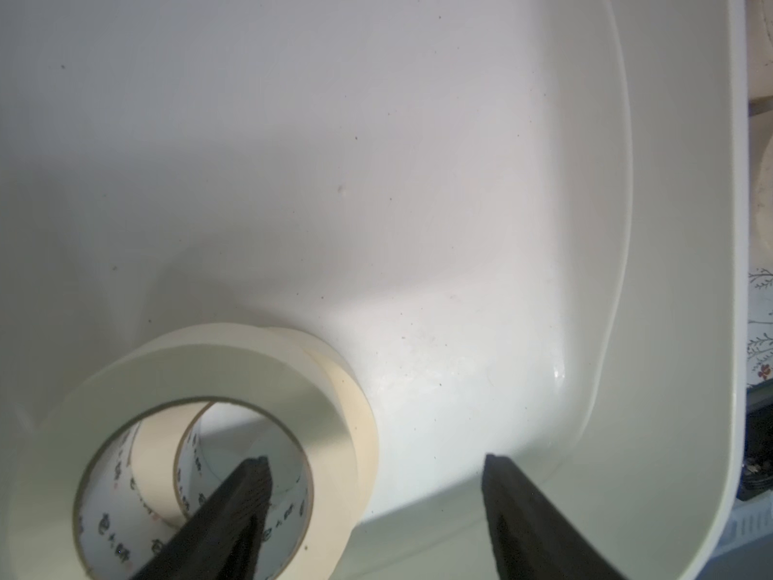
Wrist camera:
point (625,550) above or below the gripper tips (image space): below
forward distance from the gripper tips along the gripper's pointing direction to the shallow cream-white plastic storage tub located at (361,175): 13.6 centimeters
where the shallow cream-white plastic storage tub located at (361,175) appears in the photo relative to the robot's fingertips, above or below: above
